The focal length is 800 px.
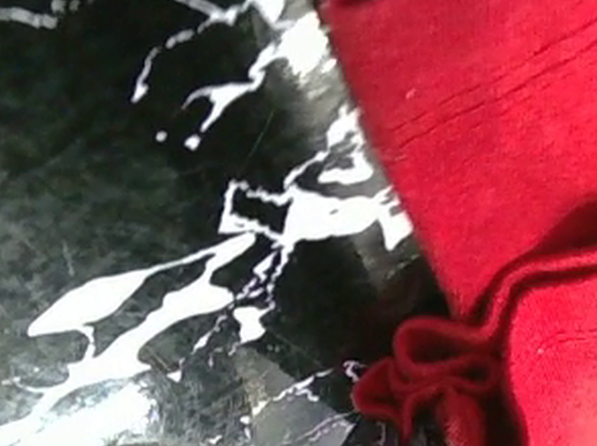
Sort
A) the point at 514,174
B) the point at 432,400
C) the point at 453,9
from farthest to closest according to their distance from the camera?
the point at 432,400, the point at 514,174, the point at 453,9

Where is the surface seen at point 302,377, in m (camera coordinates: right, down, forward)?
(0.001, 0.026, 0.130)

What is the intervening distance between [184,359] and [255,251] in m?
0.02

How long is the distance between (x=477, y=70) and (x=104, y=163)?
43 mm

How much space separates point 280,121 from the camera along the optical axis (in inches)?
3.71

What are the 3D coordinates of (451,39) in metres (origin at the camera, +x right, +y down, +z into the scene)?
(0.017, -0.020, 0.088)

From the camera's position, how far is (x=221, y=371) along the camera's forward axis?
0.402 ft

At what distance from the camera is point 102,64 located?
84 millimetres

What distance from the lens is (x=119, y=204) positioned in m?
0.10

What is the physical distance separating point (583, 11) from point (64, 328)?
7.5 centimetres

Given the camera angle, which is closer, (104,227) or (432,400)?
(104,227)

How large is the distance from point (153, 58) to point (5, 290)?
0.04 metres

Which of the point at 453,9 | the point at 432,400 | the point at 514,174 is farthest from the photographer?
the point at 432,400

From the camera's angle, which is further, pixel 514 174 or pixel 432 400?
pixel 432 400

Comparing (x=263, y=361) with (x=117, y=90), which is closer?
(x=117, y=90)

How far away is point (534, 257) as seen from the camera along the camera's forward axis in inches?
4.68

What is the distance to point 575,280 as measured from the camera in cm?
12.1

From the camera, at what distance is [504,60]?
91mm

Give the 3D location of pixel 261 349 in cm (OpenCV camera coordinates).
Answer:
(-0.5, 1.9, 12.2)

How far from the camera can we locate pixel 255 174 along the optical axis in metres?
0.10

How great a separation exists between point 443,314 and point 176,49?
65mm

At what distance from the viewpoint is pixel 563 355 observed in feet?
0.44
